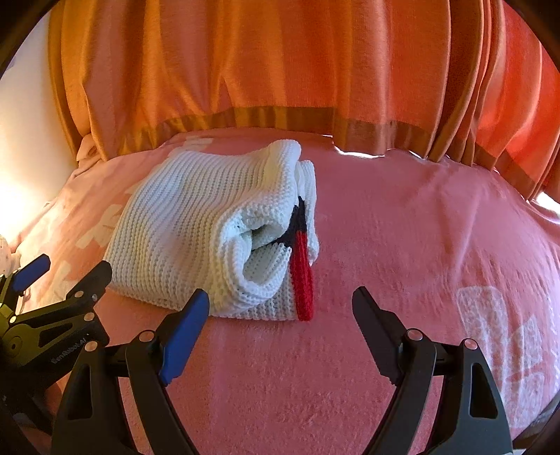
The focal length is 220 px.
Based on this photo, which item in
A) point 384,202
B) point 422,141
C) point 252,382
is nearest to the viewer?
point 252,382

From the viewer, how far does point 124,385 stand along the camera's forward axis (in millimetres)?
141

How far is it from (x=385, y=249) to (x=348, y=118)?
12.09 inches

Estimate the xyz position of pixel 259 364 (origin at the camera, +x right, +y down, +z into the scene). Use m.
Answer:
(-0.018, 0.118, 0.177)

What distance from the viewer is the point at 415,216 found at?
29.6 centimetres

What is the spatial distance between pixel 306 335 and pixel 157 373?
16.5 cm

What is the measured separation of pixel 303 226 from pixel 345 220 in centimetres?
10.5

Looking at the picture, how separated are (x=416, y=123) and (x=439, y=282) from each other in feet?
1.33

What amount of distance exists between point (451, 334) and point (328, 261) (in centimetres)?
18.3

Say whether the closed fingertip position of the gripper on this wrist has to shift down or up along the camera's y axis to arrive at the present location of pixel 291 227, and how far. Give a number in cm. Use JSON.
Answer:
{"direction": "up", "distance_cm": 4.7}

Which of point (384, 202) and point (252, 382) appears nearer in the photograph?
point (252, 382)

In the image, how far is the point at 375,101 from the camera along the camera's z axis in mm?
361

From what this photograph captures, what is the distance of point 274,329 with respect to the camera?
200mm

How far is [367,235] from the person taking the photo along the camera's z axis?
275 millimetres

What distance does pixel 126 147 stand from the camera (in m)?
0.49

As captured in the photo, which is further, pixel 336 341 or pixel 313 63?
pixel 313 63

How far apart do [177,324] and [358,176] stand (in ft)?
1.24

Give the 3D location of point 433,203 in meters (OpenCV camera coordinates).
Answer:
(0.277, -0.062, 0.315)

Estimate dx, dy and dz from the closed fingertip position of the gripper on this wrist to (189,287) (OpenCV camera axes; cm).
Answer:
(-7.7, 0.6, 4.2)

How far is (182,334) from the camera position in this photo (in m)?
0.08

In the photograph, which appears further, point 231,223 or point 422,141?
point 422,141

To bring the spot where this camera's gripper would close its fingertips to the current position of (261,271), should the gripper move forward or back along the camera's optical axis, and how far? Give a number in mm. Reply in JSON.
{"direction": "forward", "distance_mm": 51}

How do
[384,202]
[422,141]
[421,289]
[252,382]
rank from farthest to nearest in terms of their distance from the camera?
[422,141] → [384,202] → [421,289] → [252,382]

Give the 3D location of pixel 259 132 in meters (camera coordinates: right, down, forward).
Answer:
(-0.048, -0.269, 0.509)

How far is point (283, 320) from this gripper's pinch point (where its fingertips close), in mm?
78

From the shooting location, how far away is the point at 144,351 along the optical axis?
60mm

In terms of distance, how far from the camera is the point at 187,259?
0.18 meters
